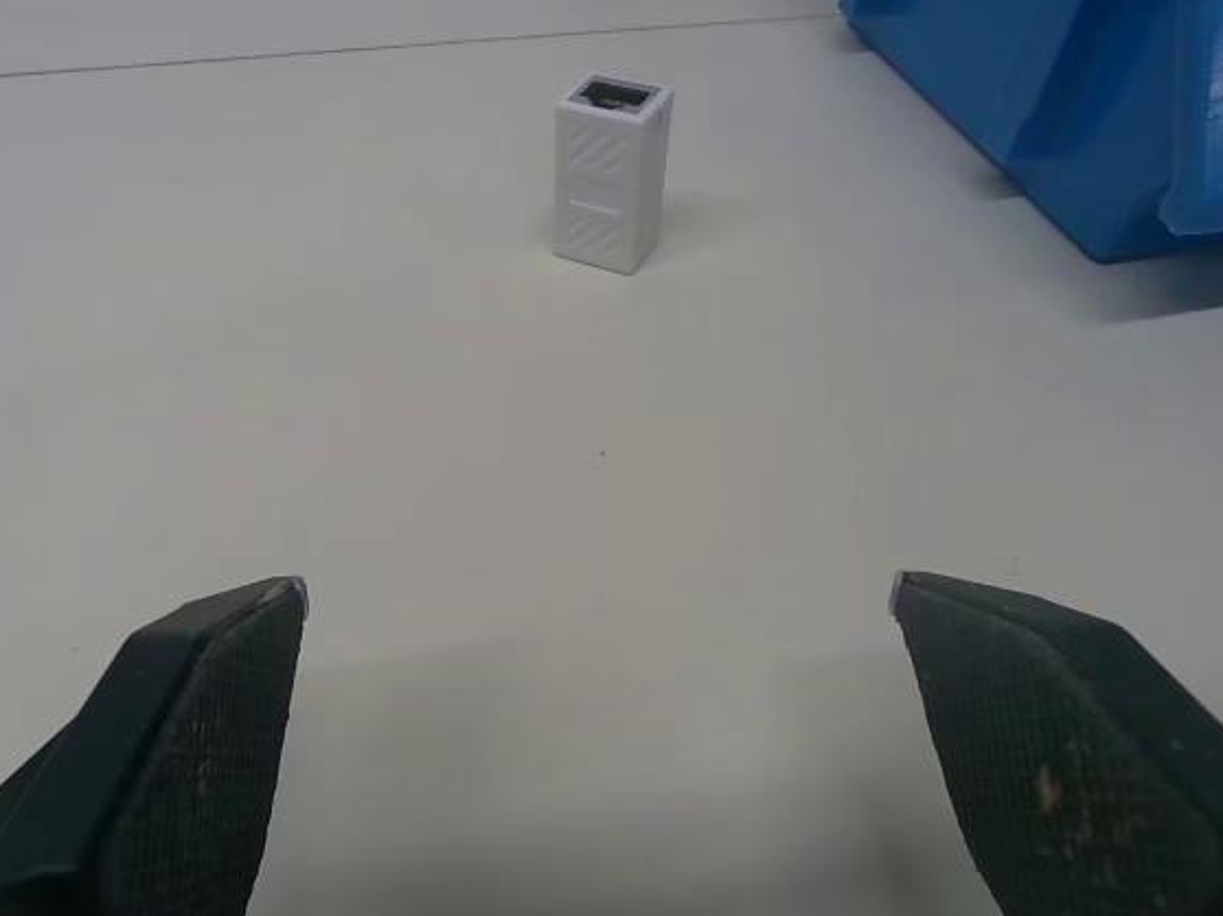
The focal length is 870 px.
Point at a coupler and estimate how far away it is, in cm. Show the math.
Pixel: (614, 176)
Endpoints: (598, 268), (617, 80)
Span in the image = sqrt((617 - 598)^2 + (268 - 80)^2) = 189 px
Physical span: about 4.0 cm
Depth = focal length * physical span / span in the image = 870 * 4.0 / 189 = 18.4 cm
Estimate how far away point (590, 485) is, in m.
0.158
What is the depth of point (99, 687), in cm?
6.9
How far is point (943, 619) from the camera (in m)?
0.090
